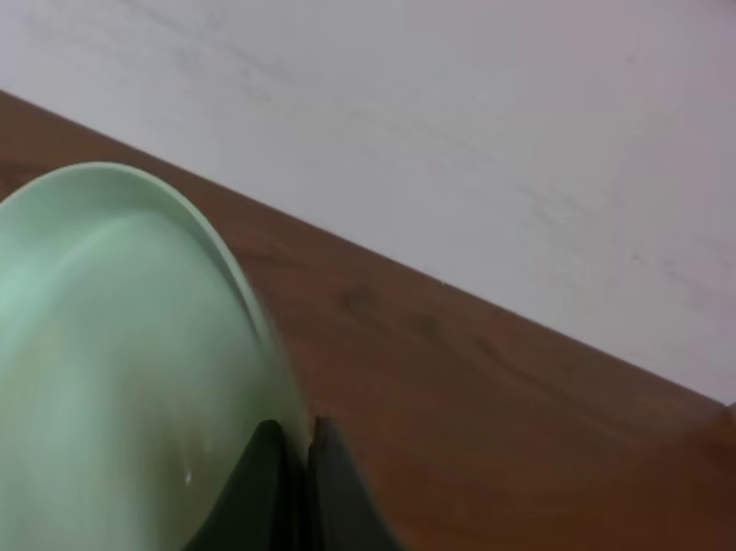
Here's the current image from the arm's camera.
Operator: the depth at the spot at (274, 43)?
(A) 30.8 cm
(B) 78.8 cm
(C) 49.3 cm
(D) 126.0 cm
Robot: (C) 49.3 cm
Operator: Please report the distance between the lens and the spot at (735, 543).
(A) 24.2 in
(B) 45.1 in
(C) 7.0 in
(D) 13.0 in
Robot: (A) 24.2 in
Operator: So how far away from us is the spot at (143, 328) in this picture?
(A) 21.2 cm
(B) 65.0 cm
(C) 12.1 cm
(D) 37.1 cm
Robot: (C) 12.1 cm
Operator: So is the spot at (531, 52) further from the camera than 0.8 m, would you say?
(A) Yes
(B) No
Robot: (B) No
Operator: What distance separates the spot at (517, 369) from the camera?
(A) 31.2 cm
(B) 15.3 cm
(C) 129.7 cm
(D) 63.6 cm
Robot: (D) 63.6 cm
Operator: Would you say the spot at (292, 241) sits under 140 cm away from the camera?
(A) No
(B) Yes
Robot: (B) Yes
